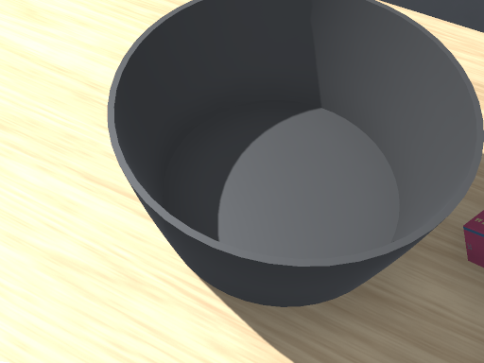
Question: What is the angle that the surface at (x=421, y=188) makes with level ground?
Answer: 80°.

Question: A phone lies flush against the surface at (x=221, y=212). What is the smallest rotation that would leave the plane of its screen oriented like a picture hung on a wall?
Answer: 90°.

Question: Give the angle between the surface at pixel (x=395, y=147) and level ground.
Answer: 79°.

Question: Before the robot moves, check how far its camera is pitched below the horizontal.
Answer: 56°.

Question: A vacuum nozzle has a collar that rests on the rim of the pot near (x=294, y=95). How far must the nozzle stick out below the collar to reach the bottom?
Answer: 11 centimetres.

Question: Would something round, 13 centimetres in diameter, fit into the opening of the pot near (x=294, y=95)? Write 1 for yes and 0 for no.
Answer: 1

